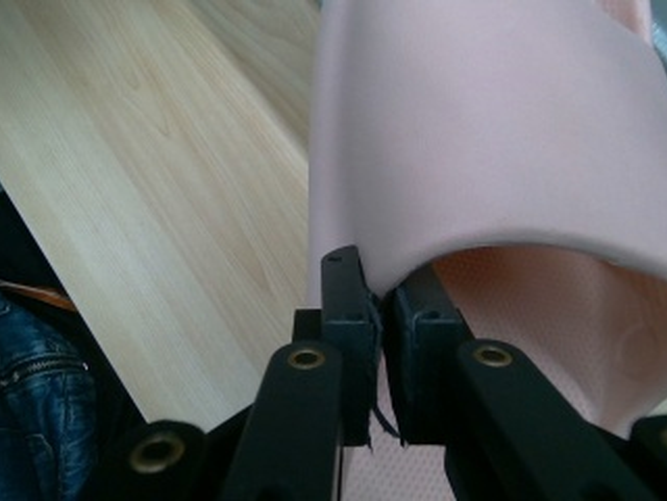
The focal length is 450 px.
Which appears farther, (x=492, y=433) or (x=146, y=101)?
(x=146, y=101)

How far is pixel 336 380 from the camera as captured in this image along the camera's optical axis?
0.212ft

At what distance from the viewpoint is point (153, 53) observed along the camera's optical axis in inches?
14.39

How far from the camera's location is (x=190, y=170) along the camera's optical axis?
348 mm

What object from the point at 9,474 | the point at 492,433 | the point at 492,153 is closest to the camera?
the point at 492,433

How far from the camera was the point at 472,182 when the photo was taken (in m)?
0.09

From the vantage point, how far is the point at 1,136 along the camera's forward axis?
353mm

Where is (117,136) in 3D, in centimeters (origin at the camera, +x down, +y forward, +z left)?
(-8.9, 35.3, 16.9)

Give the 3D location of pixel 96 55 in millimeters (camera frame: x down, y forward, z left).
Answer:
(-158, 365, 192)

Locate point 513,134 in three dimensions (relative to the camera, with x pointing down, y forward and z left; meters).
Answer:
(-0.024, 0.094, -0.037)

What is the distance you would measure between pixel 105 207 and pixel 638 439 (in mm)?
360

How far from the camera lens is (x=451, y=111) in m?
0.10

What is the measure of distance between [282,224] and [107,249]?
13.2cm

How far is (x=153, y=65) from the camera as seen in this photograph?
36.4 cm

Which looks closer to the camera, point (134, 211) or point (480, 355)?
point (480, 355)

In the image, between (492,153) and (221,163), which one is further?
(221,163)

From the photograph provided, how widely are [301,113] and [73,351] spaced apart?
273 millimetres

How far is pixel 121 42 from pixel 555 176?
38.4 cm

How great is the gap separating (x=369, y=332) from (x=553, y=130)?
5.8 cm

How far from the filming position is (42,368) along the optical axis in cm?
35.5

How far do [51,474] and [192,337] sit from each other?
15.5 centimetres

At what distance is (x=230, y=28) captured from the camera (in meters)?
0.37

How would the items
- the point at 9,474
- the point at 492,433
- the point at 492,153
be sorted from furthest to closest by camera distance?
the point at 9,474 > the point at 492,153 > the point at 492,433
